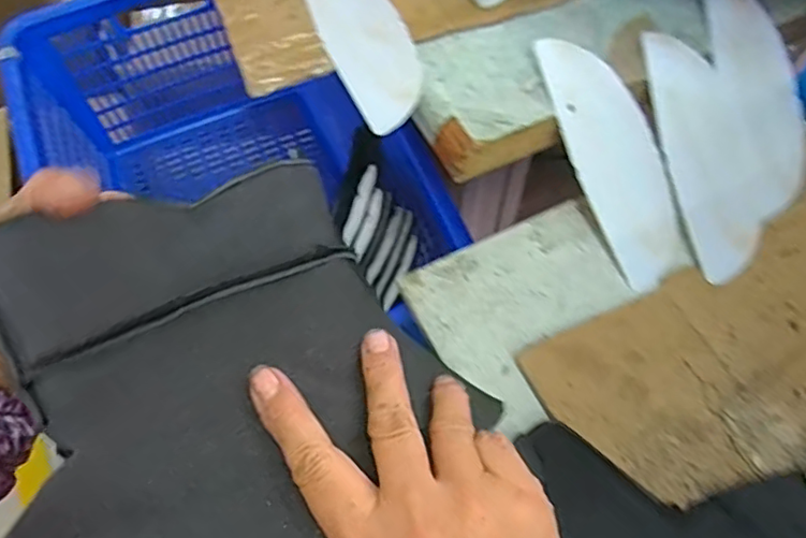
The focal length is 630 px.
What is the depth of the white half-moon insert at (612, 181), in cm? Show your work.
Edge pixels: (556, 39), (655, 288)
Actual span ≈ 21.6 cm
Apparent span = √((655 - 556)² + (288 - 39)²) = 268 px
Depth = focal length × actual span / apparent span = 630 × 21.6 / 268 = 50.8 cm
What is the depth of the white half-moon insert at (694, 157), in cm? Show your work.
Edge pixels: (662, 33), (725, 283)
Actual span ≈ 20.8 cm
Apparent span = √((725 - 662)² + (283 - 33)²) = 258 px
Depth = focal length × actual span / apparent span = 630 × 20.8 / 258 = 50.8 cm
